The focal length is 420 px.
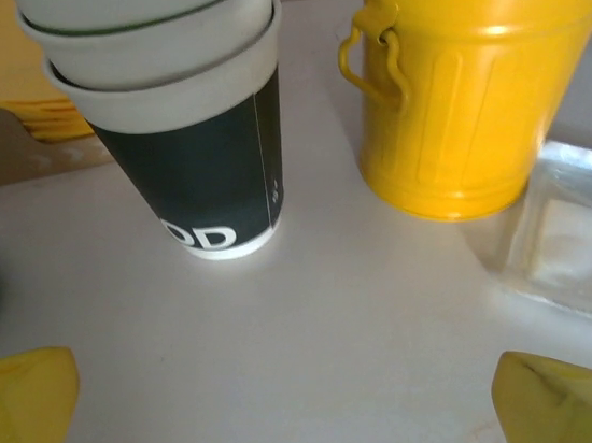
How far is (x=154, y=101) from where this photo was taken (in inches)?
5.07

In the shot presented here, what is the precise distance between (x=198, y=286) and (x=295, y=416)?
7.8cm

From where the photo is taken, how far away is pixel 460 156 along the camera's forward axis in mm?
185

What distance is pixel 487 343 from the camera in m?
0.176

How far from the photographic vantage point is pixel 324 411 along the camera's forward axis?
0.541 ft

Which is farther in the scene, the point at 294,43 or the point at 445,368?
the point at 294,43

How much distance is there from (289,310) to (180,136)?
0.094 m

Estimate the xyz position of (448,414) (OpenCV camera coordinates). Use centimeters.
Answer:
(5.7, 7.3, 16.0)

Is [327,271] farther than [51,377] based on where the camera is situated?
Yes

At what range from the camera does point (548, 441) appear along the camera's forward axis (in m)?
0.078

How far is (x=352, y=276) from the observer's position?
20.2cm

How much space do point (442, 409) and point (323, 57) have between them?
26.5cm

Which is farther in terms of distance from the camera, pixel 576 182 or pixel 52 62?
pixel 576 182

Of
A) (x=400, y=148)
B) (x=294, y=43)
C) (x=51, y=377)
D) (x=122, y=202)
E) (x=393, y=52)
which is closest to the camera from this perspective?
(x=51, y=377)

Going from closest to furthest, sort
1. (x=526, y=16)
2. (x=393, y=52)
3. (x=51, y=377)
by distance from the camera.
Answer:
(x=51, y=377) → (x=526, y=16) → (x=393, y=52)

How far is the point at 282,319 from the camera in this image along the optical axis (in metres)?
0.191

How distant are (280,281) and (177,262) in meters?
0.056

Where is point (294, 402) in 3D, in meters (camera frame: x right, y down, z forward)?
(-0.001, 0.072, 0.168)

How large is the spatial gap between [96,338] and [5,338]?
4.8 centimetres

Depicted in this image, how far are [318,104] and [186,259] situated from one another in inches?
5.67

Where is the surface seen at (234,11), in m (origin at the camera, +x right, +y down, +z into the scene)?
(-0.018, -0.061, 0.121)

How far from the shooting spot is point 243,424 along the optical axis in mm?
164

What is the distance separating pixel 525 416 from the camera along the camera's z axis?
0.277ft
